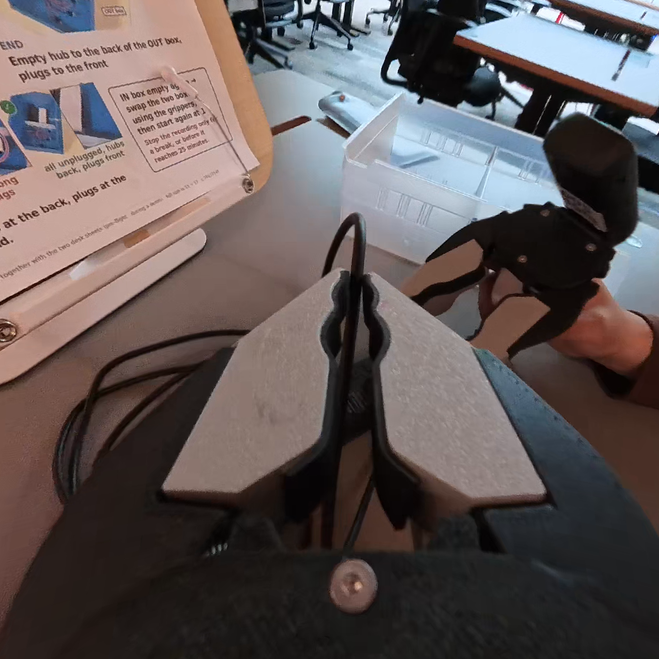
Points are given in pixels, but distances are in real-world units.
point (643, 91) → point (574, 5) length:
115 centimeters
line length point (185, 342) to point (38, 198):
14 centimeters
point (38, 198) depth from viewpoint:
22 centimeters
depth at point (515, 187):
50 centimeters
